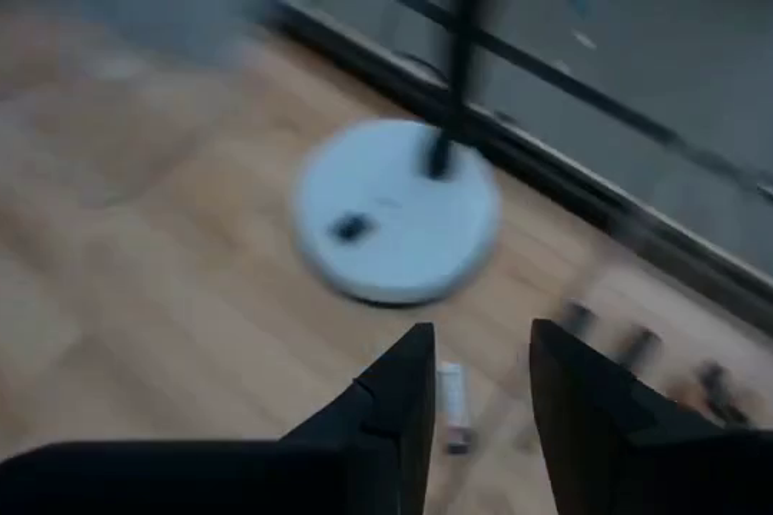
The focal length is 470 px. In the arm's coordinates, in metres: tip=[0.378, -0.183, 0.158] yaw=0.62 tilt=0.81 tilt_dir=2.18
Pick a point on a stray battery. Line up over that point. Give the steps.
Stray battery: pixel (454, 404)
Where the gripper would land: (443, 422)
Error right in the picture ≈ 0.007 m
Error up in the picture ≈ 0.010 m
Picture right, in the arm's axes = (cos(yaw), sin(yaw)) = (cos(0.62), sin(0.62)) = (0.814, 0.581)
Picture up, in the arm's axes = (-sin(yaw), cos(yaw)) = (-0.581, 0.814)
Move = error right · picture right + error up · picture up = 0.007 · (0.814, 0.581) + 0.010 · (-0.581, 0.814) = (0.000, 0.012) m
Goal = tip + move = (0.378, -0.183) + (0.000, 0.012) = (0.378, -0.171) m
Distance to move = √(0.000² + 0.012²) = 0.012 m
Already lined up (within 0.02 m)? 0.012 < 0.02, so yes
